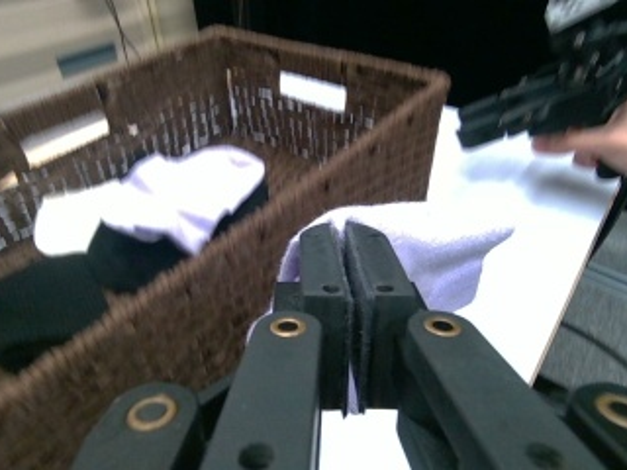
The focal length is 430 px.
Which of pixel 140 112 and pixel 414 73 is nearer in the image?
pixel 414 73

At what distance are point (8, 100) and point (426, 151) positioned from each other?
1.48 m

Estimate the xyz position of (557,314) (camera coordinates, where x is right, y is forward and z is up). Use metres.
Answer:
(0.173, 0.310, -0.057)

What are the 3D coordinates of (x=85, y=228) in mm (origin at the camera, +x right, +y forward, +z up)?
(-196, 354, 6)

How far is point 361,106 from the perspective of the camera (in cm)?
38.4

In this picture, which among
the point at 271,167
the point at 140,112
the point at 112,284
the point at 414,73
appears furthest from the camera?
the point at 271,167

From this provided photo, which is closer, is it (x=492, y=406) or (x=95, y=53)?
(x=492, y=406)

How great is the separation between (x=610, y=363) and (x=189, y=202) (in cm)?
106.7

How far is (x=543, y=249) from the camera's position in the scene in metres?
0.36

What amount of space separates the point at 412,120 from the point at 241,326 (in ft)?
0.61

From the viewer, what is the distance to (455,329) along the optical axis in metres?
0.07

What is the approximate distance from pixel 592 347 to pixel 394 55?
0.97m

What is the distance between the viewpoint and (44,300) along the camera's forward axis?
290 mm

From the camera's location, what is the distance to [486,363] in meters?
0.06

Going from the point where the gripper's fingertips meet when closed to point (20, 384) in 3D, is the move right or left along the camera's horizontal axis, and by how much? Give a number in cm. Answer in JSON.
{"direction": "left", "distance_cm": 10.2}

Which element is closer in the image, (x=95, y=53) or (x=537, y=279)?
(x=537, y=279)

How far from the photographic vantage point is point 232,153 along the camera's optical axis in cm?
43.2

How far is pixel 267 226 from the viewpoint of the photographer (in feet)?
0.69

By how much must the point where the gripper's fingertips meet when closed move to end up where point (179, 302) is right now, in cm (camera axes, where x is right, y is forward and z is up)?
(-6.2, 6.6, -2.2)

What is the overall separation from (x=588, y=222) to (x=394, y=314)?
0.39 m

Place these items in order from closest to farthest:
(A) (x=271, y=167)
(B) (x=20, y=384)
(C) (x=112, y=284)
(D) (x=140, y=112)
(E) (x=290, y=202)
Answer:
(B) (x=20, y=384) → (E) (x=290, y=202) → (C) (x=112, y=284) → (D) (x=140, y=112) → (A) (x=271, y=167)

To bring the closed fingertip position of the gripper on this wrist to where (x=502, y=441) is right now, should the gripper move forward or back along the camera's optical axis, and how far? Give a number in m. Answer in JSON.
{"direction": "back", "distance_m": 0.064}

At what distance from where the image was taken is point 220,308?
0.667 ft

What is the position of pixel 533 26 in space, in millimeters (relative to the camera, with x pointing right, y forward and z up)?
(536, 1054, 510)

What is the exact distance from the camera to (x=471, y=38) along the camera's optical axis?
3.810 feet

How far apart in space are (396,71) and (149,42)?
157.2 centimetres

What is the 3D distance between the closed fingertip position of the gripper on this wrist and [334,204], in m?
0.15
